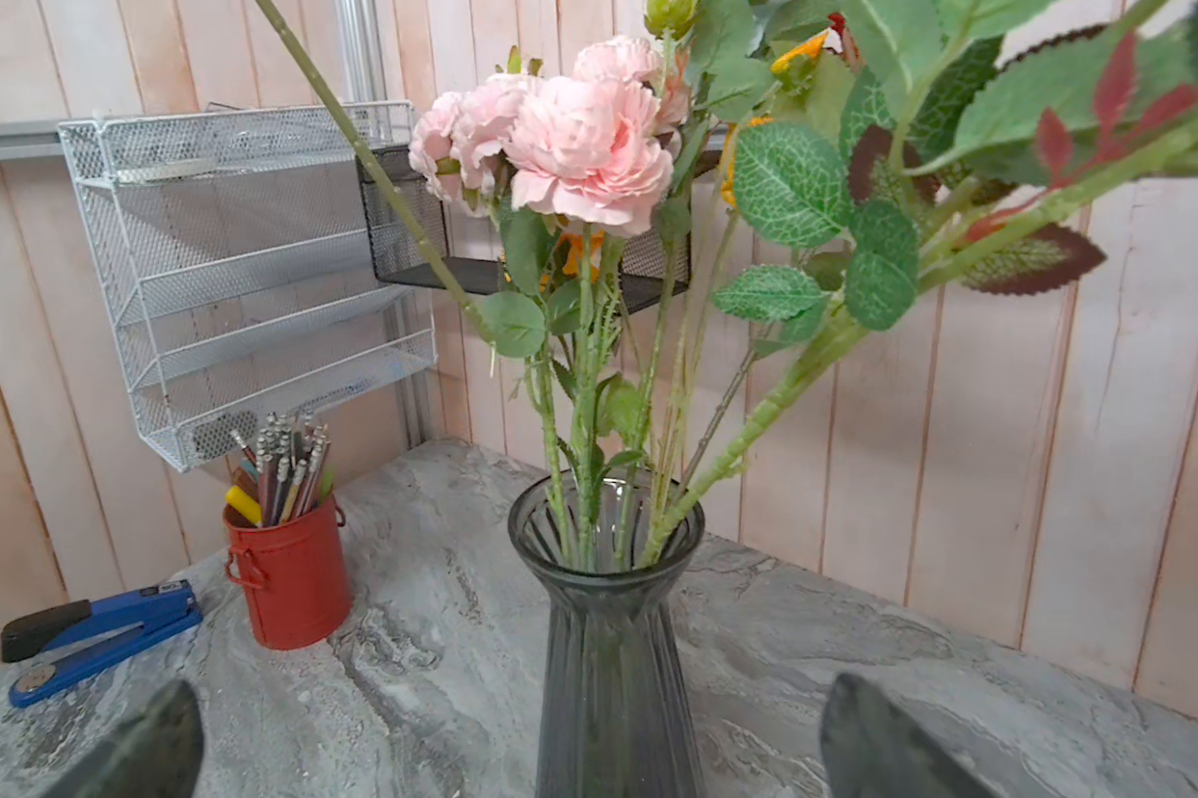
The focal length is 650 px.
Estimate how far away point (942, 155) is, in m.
0.146
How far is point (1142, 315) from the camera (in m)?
0.411
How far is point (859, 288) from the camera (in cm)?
17.0
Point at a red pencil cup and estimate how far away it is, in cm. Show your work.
Pixel: (287, 566)
Edge pixels: (282, 524), (296, 648)
Apparent size = sqrt((296 - 282)**2 + (648 - 524)**2) = 125 px
Real size ~ 11.2 cm
Distance = focal length * real size / apparent size = 650 * 11.2 / 125 = 58.2 cm
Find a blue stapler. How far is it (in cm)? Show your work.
Pixel: (140, 618)
Edge pixels: (84, 601), (109, 667)
Apparent size = sqrt((109 - 84)**2 + (667 - 601)**2) = 71 px
Real size ~ 6.1 cm
Distance = focal length * real size / apparent size = 650 * 6.1 / 71 = 55.8 cm
